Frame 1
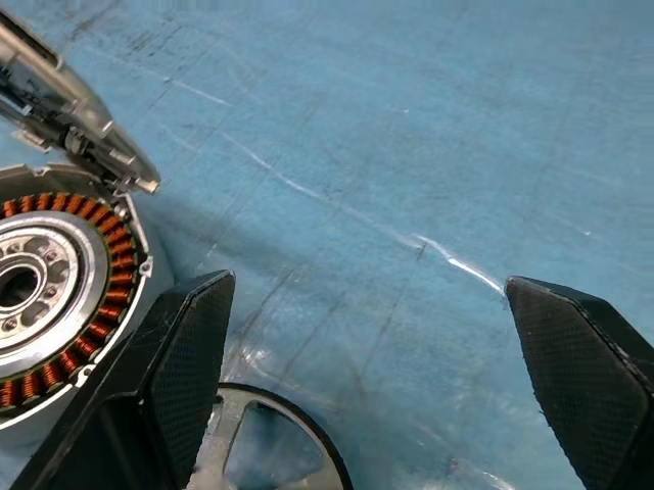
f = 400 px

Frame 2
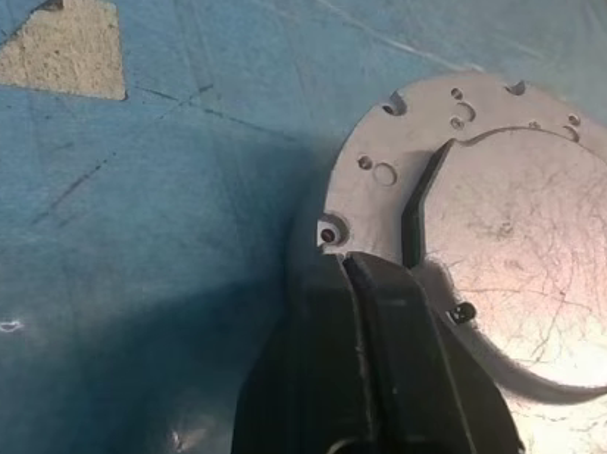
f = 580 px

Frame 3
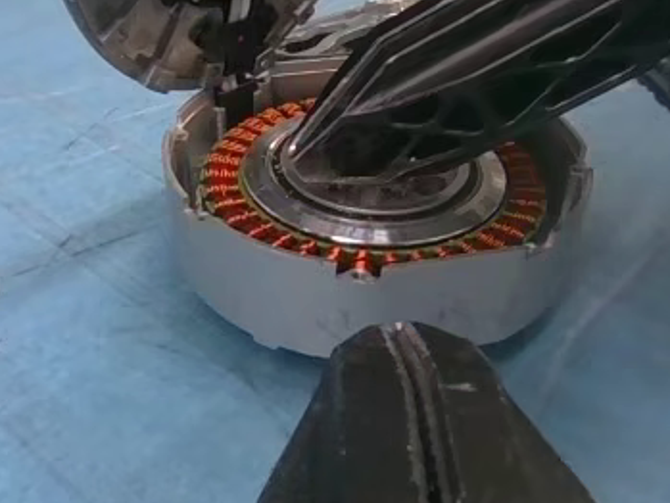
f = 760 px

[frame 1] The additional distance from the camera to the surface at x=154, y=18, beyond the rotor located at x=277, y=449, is 11.5 cm.
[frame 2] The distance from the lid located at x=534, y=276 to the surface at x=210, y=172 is 7.3 cm.
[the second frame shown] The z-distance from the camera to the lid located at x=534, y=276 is 12.0 cm.
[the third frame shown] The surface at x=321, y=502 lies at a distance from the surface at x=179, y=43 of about 13.4 cm.
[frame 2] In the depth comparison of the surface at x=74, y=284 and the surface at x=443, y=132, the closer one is the surface at x=74, y=284.
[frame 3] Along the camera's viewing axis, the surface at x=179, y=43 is 17.6 cm out.
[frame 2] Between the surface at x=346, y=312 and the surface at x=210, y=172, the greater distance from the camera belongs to the surface at x=210, y=172.
